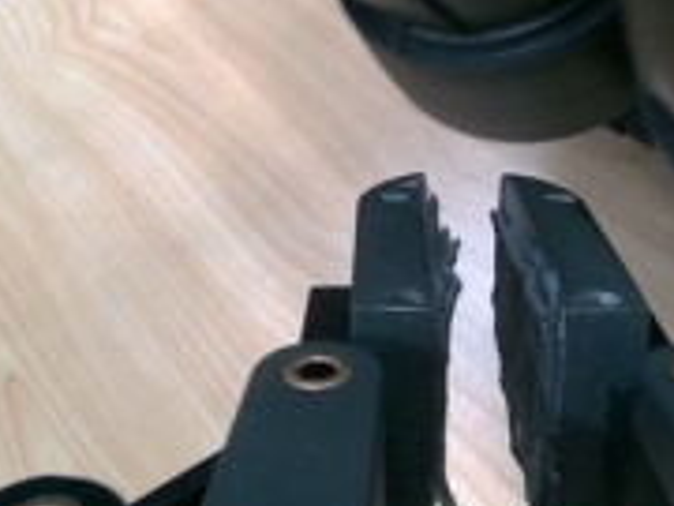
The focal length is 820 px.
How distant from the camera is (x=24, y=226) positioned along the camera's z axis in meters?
0.373

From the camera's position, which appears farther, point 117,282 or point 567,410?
point 117,282

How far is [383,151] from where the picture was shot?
1.044ft

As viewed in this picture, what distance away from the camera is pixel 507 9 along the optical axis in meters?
0.144

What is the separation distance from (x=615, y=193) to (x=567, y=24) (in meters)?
0.137

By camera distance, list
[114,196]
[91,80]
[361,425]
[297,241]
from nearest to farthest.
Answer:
[361,425]
[297,241]
[114,196]
[91,80]

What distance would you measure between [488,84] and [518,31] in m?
0.013

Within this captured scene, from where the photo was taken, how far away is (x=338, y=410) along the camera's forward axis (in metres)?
0.070

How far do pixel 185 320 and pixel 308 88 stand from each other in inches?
4.51

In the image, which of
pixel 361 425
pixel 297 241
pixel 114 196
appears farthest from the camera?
pixel 114 196

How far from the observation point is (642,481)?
7.7cm

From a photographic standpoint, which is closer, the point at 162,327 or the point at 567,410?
the point at 567,410

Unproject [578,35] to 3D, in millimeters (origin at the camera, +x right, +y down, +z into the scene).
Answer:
(45, -41, 147)

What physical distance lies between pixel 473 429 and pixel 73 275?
0.603ft

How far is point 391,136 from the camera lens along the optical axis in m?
0.321

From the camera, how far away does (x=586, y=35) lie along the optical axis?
5.77 inches

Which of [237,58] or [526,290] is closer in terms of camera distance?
[526,290]

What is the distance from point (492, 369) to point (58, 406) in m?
0.162

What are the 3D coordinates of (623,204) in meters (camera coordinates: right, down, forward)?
(0.097, -0.016, 0.267)

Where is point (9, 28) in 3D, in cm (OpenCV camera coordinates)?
(-18.6, -12.9, 47.0)

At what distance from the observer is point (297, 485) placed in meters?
0.062

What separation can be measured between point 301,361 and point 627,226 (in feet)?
0.694

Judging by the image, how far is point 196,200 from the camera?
13.44 inches
